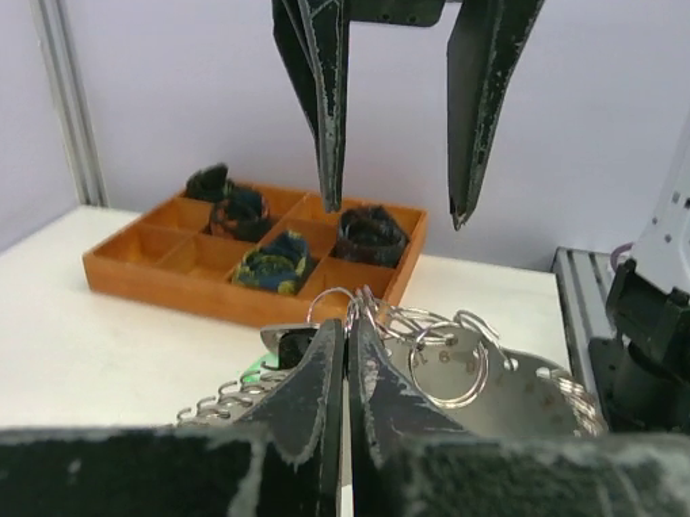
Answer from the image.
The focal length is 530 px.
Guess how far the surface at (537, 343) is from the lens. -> Approximately 0.558 meters.
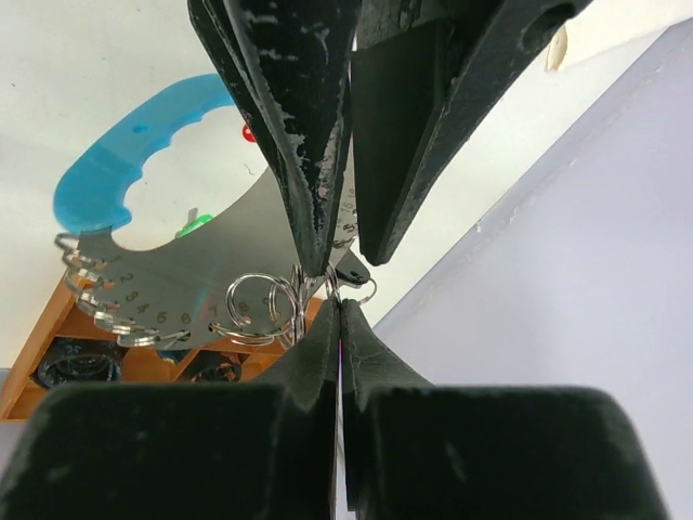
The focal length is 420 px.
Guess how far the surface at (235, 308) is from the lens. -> Approximately 0.142 meters.
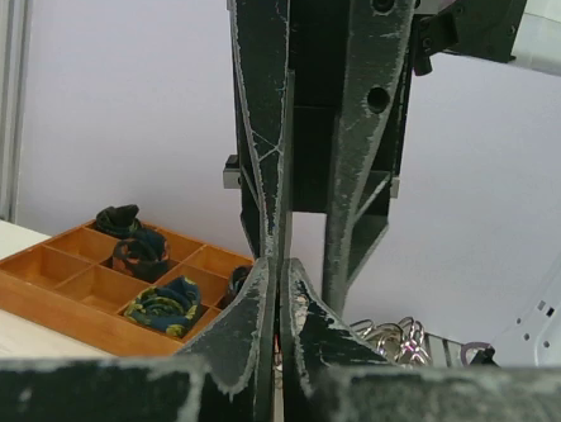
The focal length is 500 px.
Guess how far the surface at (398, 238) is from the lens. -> Approximately 0.752 meters.
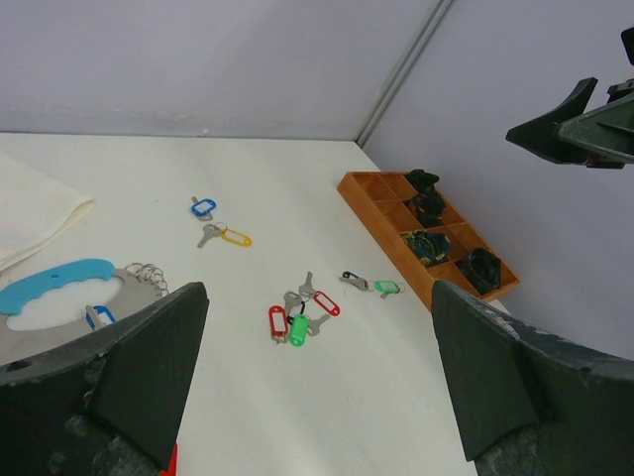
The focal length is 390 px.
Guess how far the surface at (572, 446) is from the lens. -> Approximately 0.067 meters.
